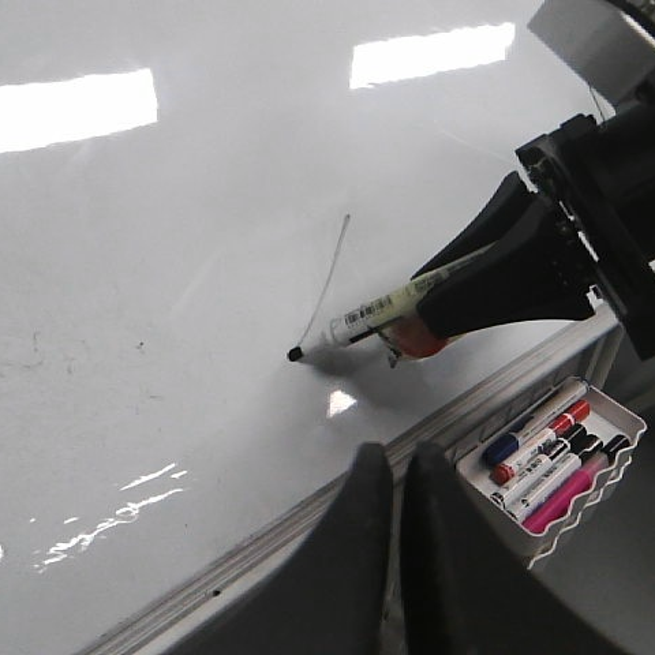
| fingertip offset to the whiteboard at 172,163 | 98 millimeters left; 24 millimeters up; 203 millimeters forward. |
